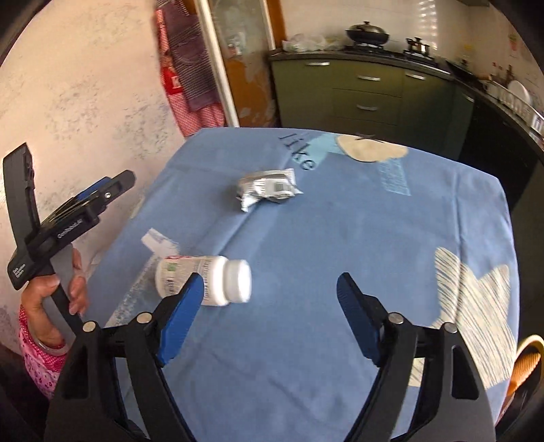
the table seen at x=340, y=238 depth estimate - 22 cm
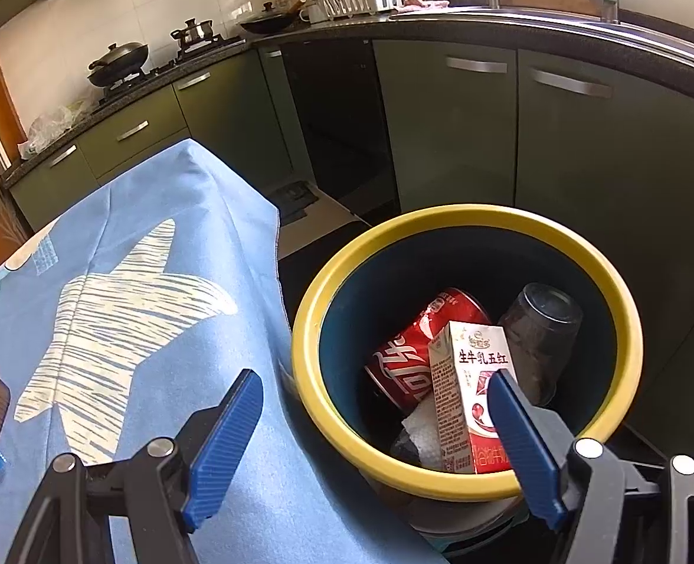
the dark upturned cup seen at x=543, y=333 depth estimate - 23 cm
